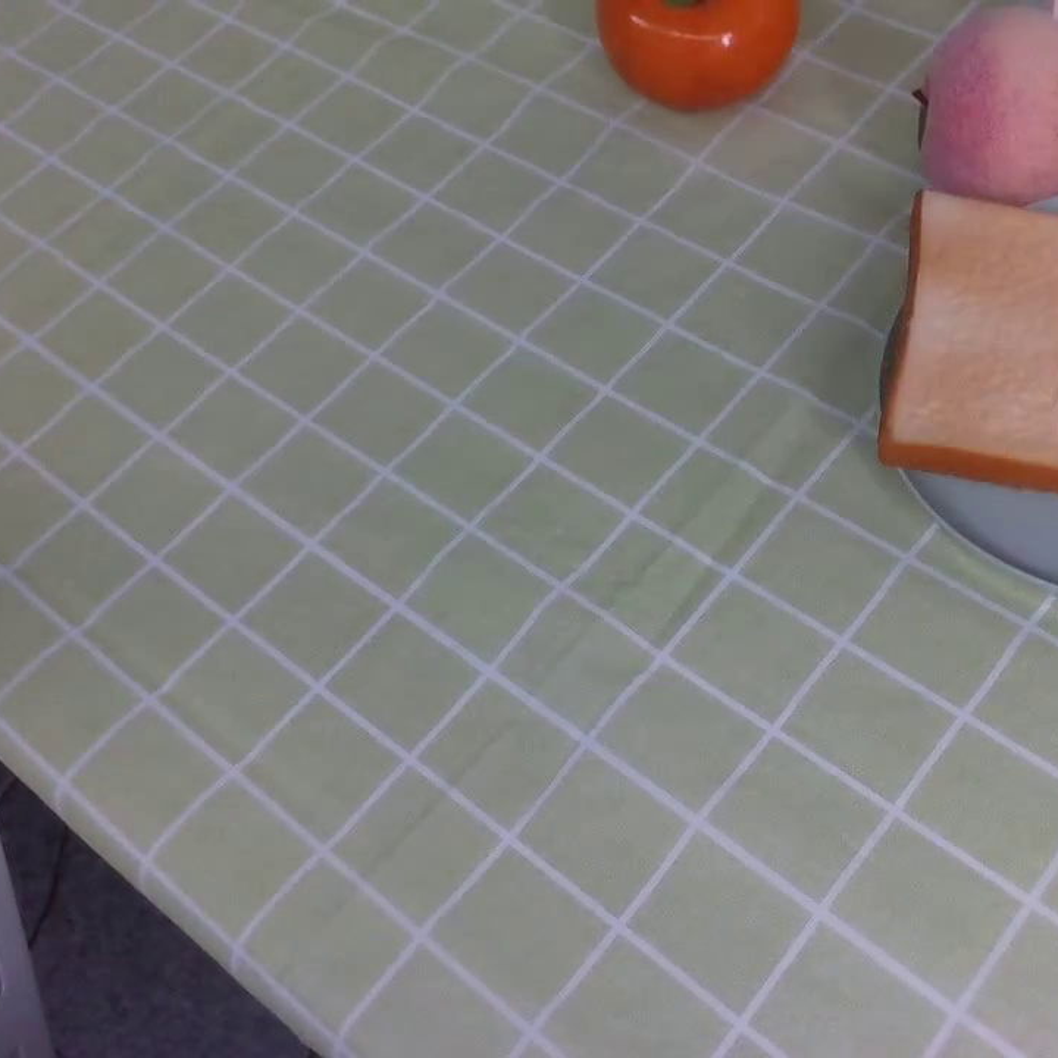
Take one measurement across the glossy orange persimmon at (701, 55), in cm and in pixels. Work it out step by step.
Actual size ≈ 7.9 cm
Endpoints: (607, 55), (786, 55)
Size in the image = 786 − 607 = 179 px
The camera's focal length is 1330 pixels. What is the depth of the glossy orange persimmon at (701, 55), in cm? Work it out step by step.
Distance from the camera = focal length × actual size / size in the image = 1330 × 7.9 / 179 = 58.7 cm
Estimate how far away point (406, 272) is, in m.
0.59
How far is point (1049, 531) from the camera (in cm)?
46.1
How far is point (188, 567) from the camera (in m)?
0.52
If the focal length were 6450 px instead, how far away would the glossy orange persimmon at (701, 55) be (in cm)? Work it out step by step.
Distance from the camera = focal length × actual size / size in the image = 6450 × 7.9 / 179 = 284.7 cm
